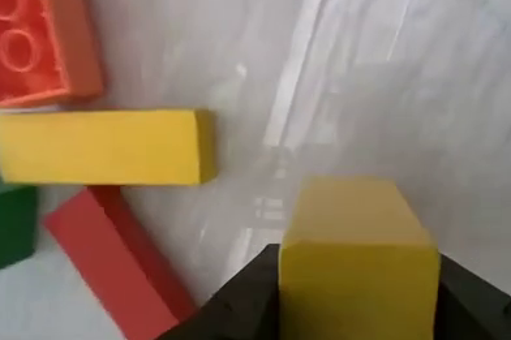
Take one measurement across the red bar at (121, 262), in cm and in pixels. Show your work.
True size: about 2.8 cm
Edges: (89, 286), (151, 241)
Size in pixels = sqrt((151 - 89)^2 + (286 - 241)^2) = 77 px
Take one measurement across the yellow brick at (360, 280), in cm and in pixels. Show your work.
True size: about 2.8 cm
Edges: (281, 275), (437, 285)
Size in pixels = sqrt((437 - 281)^2 + (285 - 275)^2) = 156 px
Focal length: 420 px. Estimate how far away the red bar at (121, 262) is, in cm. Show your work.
Depth = focal length * true size / size in pixels = 420 * 2.8 / 77 = 15.3 cm
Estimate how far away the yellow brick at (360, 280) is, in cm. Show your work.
Depth = focal length * true size / size in pixels = 420 * 2.8 / 156 = 7.5 cm
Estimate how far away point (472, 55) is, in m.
0.134
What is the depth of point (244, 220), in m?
0.157
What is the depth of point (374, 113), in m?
0.142
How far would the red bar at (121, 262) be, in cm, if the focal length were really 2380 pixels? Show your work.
Depth = focal length * true size / size in pixels = 2380 * 2.8 / 77 = 86.5 cm
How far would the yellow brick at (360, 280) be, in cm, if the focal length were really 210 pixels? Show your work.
Depth = focal length * true size / size in pixels = 210 * 2.8 / 156 = 3.8 cm
